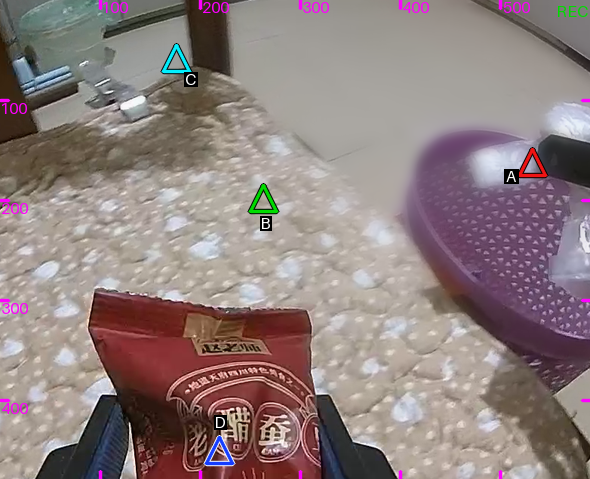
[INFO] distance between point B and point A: 156 mm
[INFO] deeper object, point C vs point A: point C
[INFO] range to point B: 279 mm
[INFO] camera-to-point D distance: 86 mm
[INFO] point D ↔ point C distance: 1365 mm
